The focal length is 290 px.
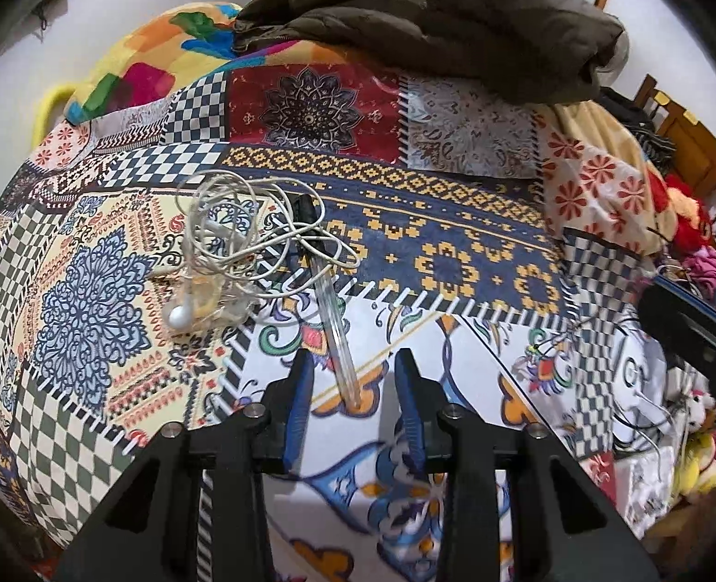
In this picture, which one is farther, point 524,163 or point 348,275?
point 524,163

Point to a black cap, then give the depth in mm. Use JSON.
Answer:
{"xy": [304, 211], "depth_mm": 172}

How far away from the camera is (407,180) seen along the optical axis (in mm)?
204

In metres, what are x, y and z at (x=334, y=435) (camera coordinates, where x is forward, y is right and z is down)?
(0.118, -0.010, 0.066)

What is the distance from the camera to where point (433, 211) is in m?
0.19

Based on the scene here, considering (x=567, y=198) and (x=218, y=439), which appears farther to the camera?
(x=567, y=198)

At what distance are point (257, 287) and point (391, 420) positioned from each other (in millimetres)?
96

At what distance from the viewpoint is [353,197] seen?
188 mm

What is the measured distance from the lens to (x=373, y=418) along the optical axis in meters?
0.12

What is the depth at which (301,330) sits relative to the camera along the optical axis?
5.51 inches

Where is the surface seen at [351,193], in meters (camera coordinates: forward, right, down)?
(0.189, -0.005, -0.067)

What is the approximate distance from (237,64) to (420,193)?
266mm

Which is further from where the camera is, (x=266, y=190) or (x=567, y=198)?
(x=567, y=198)

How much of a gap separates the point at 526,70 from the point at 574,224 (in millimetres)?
162

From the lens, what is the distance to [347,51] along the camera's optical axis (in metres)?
0.23

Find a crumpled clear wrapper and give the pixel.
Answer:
(215, 306)

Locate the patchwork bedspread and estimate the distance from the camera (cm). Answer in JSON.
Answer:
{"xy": [447, 247], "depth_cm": 17.6}

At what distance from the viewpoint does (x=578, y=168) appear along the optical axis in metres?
0.21

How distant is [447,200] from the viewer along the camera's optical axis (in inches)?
7.82

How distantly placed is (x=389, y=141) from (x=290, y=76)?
0.13 meters
